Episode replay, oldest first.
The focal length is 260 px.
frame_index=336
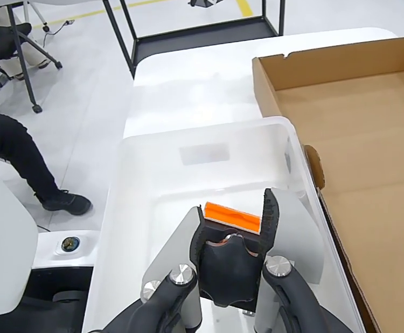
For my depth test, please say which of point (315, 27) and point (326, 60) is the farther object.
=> point (315, 27)
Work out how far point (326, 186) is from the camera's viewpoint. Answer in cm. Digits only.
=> 26.5
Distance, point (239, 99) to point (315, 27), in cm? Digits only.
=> 194.5
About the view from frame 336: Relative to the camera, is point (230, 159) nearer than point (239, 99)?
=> Yes.
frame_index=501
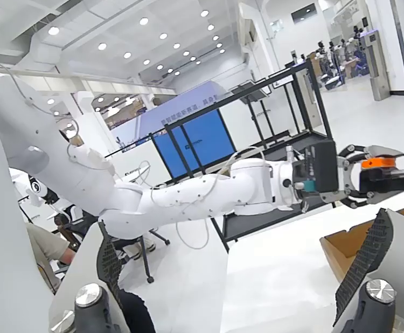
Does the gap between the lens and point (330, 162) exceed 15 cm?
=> Yes.
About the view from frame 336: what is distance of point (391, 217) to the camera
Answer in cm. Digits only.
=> 22.6
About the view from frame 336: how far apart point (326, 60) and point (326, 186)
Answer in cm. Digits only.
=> 28.6
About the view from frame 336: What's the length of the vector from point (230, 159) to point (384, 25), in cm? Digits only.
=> 229.9
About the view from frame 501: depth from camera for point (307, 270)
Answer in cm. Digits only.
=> 48.3
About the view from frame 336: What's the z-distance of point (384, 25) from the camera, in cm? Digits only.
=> 185.2
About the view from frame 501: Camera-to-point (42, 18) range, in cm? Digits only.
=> 383.1
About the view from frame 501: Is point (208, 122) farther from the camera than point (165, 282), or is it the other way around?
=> point (208, 122)
